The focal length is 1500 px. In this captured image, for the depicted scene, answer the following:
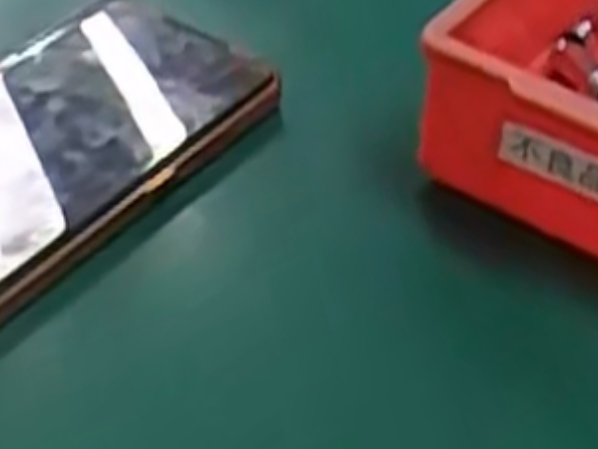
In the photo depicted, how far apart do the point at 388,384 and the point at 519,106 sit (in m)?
0.151

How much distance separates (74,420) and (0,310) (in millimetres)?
59

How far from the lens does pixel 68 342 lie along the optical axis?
0.423 m

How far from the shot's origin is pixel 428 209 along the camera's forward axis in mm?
478

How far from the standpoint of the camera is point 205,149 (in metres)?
0.460

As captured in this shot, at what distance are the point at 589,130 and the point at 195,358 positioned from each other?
0.147 metres

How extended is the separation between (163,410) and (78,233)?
83 millimetres

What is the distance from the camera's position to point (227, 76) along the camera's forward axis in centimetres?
48.3

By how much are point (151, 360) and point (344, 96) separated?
20.2cm

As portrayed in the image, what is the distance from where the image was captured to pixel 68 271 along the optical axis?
42.4 cm

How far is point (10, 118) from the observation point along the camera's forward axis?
0.456m

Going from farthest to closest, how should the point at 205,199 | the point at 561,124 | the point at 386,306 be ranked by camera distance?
the point at 386,306
the point at 205,199
the point at 561,124

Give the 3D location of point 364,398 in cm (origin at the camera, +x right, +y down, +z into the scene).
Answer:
(2.3, 6.2, 53.5)

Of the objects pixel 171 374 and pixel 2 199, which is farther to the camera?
pixel 171 374

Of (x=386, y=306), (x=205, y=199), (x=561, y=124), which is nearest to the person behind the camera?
(x=561, y=124)

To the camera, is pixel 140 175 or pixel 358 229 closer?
pixel 140 175

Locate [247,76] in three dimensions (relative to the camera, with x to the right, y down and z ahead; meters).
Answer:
(-0.017, -0.048, 0.485)

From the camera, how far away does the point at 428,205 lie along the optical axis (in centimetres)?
47.5

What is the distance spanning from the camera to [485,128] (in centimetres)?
43.6

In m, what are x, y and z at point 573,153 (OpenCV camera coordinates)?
(0.077, -0.020, 0.422)

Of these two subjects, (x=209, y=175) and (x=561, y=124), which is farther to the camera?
(x=209, y=175)

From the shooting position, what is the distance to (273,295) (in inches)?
19.26
